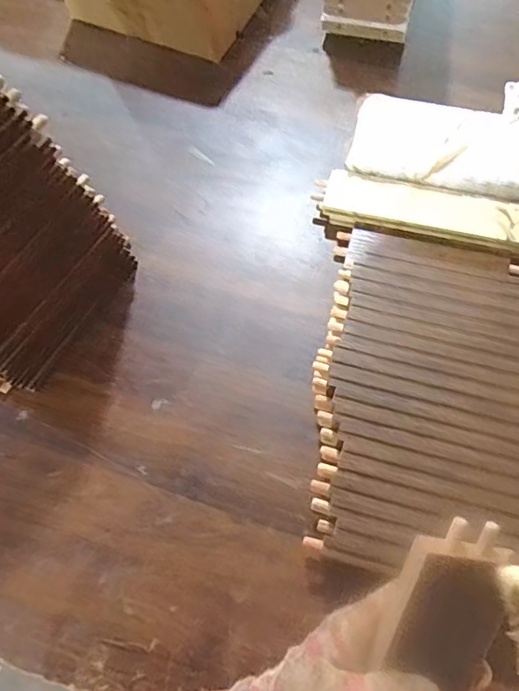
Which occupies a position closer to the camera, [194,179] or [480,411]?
[480,411]

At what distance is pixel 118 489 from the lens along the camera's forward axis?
1.664 feet

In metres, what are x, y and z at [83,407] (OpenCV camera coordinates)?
(-0.173, 0.062, 0.542)

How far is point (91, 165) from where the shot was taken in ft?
2.12

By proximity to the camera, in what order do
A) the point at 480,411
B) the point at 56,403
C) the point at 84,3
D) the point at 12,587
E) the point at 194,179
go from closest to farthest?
the point at 480,411
the point at 12,587
the point at 56,403
the point at 194,179
the point at 84,3

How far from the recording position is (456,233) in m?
0.55

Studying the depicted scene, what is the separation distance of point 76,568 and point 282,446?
210 mm

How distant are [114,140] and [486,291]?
19.00 inches

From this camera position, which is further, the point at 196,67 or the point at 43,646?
the point at 196,67

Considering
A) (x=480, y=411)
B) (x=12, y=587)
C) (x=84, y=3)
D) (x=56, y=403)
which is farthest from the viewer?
(x=84, y=3)

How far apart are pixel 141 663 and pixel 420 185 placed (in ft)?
1.76

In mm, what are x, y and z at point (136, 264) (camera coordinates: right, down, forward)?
(-133, -90, 588)

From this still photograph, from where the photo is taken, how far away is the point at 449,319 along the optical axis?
18.57 inches

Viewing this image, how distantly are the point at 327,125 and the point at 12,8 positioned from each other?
478 mm

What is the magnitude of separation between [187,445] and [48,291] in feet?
0.64

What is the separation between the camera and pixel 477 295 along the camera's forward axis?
482 millimetres

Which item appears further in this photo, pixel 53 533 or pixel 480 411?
pixel 53 533

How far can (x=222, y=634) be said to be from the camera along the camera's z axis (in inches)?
17.47

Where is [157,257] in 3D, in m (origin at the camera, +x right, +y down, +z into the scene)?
(-0.111, -0.099, 0.594)

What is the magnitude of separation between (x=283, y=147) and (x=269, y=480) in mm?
404

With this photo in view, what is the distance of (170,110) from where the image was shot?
68.0cm

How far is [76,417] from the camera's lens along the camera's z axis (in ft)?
1.77

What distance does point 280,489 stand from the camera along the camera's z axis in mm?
485
